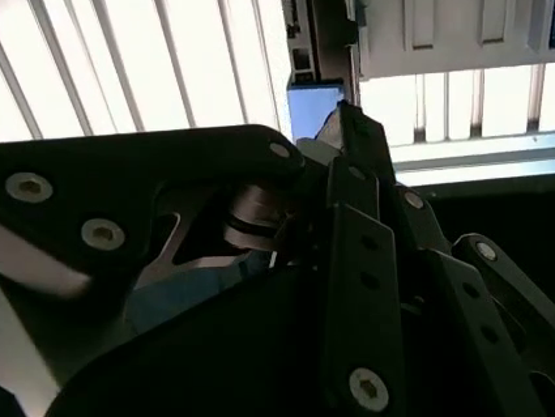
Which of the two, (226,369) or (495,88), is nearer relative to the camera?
(226,369)

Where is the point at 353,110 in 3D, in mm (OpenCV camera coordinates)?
(24, -31, 161)

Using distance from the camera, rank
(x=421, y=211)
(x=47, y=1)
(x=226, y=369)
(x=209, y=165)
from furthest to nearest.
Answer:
(x=47, y=1) → (x=421, y=211) → (x=209, y=165) → (x=226, y=369)

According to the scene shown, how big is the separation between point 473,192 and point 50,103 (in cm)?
119.8

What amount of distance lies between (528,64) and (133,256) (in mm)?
315

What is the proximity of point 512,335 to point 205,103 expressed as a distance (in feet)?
0.968

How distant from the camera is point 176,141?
0.340ft

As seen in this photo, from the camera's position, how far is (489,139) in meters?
0.358

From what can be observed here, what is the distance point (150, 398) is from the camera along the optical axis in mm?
64

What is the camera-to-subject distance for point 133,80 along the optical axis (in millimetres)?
359

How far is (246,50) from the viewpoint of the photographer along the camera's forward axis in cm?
33.7

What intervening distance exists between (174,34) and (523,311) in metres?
0.292

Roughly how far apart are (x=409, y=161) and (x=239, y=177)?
0.291 metres

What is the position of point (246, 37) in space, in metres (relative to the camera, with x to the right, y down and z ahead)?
(-0.020, -0.111, 0.332)

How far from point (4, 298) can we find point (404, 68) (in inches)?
11.56

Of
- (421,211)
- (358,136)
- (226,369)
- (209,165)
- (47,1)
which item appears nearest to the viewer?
(226,369)

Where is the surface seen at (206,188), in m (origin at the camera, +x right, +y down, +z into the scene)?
(-0.014, -0.004, 0.103)

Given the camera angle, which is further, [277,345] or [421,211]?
[421,211]

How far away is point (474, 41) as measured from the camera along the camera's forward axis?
30.8cm

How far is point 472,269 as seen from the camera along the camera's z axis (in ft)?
0.341

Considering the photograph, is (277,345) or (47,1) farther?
(47,1)

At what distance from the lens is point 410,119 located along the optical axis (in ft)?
1.165

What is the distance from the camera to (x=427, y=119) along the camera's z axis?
0.354 m
